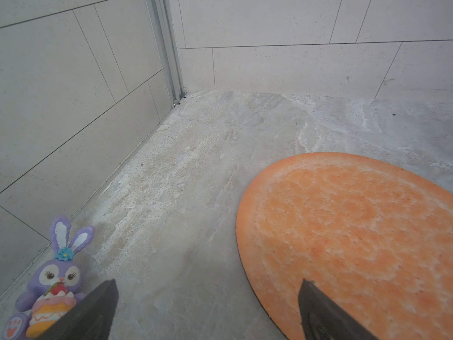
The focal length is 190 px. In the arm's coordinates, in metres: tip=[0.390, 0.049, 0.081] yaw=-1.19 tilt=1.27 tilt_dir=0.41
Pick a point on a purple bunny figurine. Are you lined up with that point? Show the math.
Purple bunny figurine: pixel (51, 296)
Spot straight below the gripper: (219, 315)
Error right in the image ≈ -0.116 m
Error up in the image ≈ 0.007 m
Image right, in the arm's axes = (cos(yaw), sin(yaw)) = (cos(-1.19), sin(-1.19)) = (0.372, -0.928)
Image up, in the arm's axes = (-sin(yaw), cos(yaw)) = (0.928, 0.372)
Move = error right * image right + error up * image up = -0.116 * (0.372, -0.928) + 0.007 * (0.928, 0.372) = (-0.037, 0.110) m
Goal = tip + move = (0.390, 0.049) + (-0.037, 0.110) = (0.353, 0.159) m
Length of the move = sqrt((-0.037)^2 + 0.110^2) = 0.116 m
Lined up (within 0.02 m)? 0.116 >= 0.02, so no
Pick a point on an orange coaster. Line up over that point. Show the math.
Orange coaster: pixel (344, 222)
Spot straight below the gripper: (219, 315)
Error right in the image ≈ 0.113 m
Error up in the image ≈ 0.059 m
Image right, in the arm's axes = (cos(yaw), sin(yaw)) = (cos(-1.19), sin(-1.19)) = (0.372, -0.928)
Image up, in the arm's axes = (-sin(yaw), cos(yaw)) = (0.928, 0.372)
Move = error right * image right + error up * image up = 0.113 * (0.372, -0.928) + 0.059 * (0.928, 0.372) = (0.097, -0.083) m
Goal = tip + move = (0.390, 0.049) + (0.097, -0.083) = (0.487, -0.034) m
Length of the move = sqrt(0.097^2 + (-0.083)^2) = 0.128 m
Already lined up (within 0.02 m)? 0.128 >= 0.02, so no
